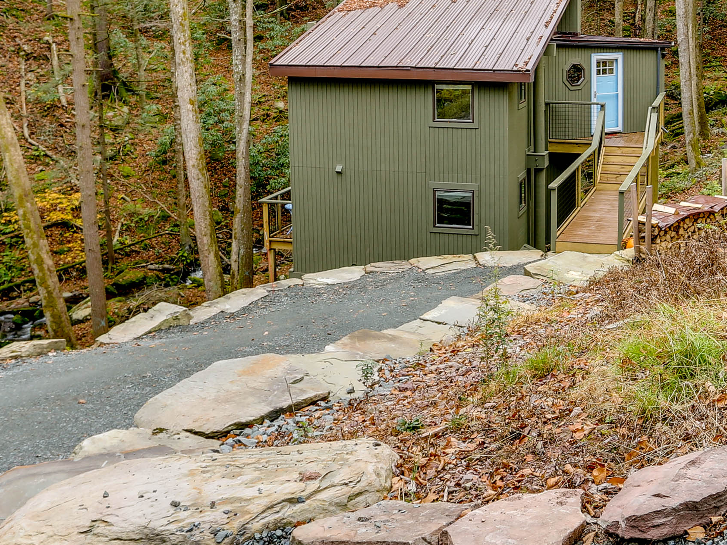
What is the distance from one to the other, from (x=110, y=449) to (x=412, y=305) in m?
4.63

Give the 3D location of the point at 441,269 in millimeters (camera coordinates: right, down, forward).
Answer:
(1217, -72, 11477)

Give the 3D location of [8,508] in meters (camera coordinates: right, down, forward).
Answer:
(-1.89, 1.26, 4.69)

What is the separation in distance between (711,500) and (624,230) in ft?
28.5

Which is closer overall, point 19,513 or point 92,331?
point 19,513

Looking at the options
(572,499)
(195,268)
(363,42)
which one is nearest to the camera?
(572,499)

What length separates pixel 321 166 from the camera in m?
14.0

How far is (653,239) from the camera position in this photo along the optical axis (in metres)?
8.84

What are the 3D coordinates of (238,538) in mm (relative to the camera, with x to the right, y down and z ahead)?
(-531, 1182, 3735)

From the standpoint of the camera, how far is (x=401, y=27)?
13.8m

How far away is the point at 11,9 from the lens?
70.7ft

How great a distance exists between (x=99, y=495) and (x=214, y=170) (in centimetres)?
1621

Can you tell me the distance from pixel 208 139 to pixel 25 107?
12.7 feet

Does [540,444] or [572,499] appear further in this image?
[540,444]

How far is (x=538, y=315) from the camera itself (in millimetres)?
6968

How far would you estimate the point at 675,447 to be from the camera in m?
3.61

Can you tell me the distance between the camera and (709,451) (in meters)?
3.32

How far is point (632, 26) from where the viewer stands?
980 inches

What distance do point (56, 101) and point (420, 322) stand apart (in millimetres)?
14539

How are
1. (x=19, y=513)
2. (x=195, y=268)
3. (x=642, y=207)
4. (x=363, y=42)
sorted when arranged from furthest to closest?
(x=195, y=268)
(x=363, y=42)
(x=642, y=207)
(x=19, y=513)

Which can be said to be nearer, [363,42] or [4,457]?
[4,457]

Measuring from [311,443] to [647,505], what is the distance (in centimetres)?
212

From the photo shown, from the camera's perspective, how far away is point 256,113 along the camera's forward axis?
20478 mm
